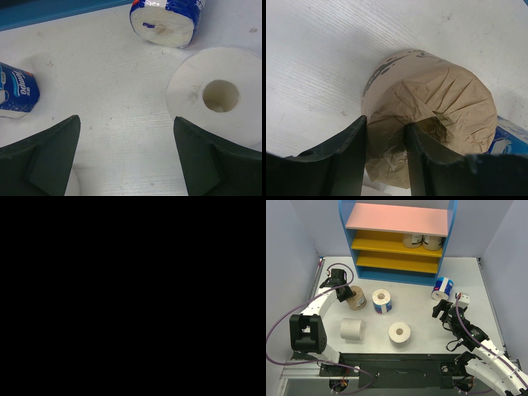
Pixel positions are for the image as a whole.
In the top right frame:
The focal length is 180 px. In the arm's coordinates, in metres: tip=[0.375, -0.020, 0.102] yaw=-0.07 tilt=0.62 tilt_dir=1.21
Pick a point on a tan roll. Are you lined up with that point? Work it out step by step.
Tan roll: at (433, 96)
Spot straight below the gripper: (386, 120)
Gap right in the image ≈ 0.028 m
Gap up in the image ≈ 0.027 m
Image right, in the arm's axes = (cos(yaw), sin(yaw)) = (cos(-0.07), sin(-0.07)) = (0.998, -0.070)
Image up, in the arm's axes = (-sin(yaw), cos(yaw)) = (0.070, 0.998)
Move = gap right × image right + gap up × image up = 0.028 × (0.998, -0.070) + 0.027 × (0.070, 0.998) = (0.030, 0.025) m
New position = tip + move = (0.375, -0.020) + (0.030, 0.025) = (0.405, 0.005) m
Distance to move = √(0.030² + 0.025²) = 0.039 m
Lined up (within 0.02 m)? 0.039 ≥ 0.02, so no
